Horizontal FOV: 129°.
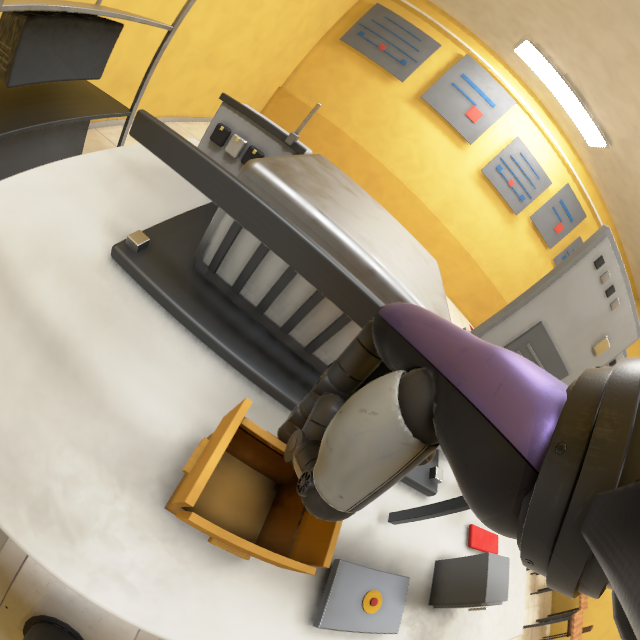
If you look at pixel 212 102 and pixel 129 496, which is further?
pixel 212 102

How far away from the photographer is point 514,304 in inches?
54.71

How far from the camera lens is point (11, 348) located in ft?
0.689

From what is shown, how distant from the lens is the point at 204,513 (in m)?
0.277

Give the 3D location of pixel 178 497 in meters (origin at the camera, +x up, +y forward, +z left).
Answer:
(-0.154, 0.191, 0.123)

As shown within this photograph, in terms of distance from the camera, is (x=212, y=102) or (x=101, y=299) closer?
(x=101, y=299)

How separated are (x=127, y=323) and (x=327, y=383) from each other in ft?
1.064

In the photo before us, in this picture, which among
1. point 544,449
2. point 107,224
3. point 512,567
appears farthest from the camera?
point 512,567

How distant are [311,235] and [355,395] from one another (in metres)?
0.272

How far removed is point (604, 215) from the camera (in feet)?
10.540

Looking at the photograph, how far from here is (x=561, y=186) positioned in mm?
3359

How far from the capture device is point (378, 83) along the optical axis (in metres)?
3.467

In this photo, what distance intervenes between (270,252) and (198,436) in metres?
0.277

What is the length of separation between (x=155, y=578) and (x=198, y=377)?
0.294 metres

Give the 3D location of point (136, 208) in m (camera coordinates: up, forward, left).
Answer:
(0.238, 0.485, 0.392)

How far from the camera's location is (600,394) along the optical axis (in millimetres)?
54

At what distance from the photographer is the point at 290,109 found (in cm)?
401.9

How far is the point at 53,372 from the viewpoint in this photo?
24.5 centimetres

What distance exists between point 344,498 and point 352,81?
210.73 inches

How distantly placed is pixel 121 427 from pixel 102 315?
0.170 meters

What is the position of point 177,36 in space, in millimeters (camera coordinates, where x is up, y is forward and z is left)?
(2732, 1486, 1373)

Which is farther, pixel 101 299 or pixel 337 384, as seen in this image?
pixel 101 299

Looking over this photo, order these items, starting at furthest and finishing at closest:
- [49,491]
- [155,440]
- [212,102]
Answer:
[212,102] > [155,440] > [49,491]
